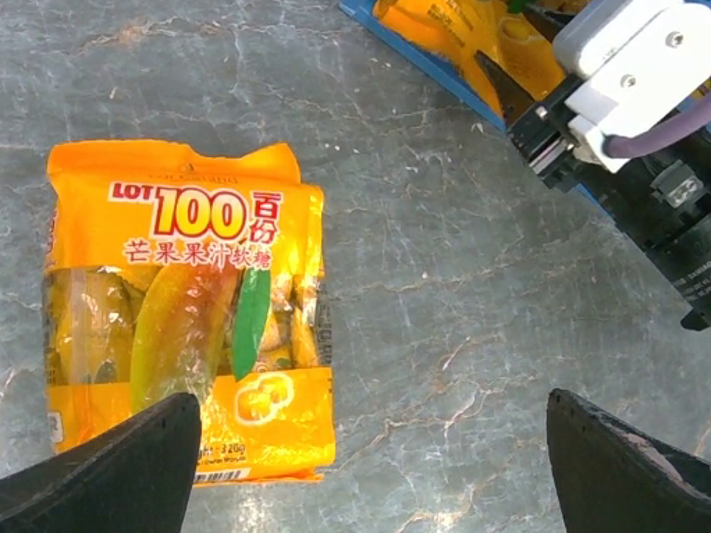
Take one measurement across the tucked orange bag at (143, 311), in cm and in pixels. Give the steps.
Actual size ≈ 13.3 cm
Opposite edges: (45, 311), (324, 311)
Apparent size = 324 - 45 = 279 px
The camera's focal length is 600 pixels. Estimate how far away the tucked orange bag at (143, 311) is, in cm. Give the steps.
Depth = focal length * actual size / apparent size = 600 * 13.3 / 279 = 28.6 cm
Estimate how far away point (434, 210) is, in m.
0.43
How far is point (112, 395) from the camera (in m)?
0.25
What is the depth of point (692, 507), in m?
0.08
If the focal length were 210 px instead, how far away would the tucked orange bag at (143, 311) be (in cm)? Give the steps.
Depth = focal length * actual size / apparent size = 210 * 13.3 / 279 = 10.0 cm
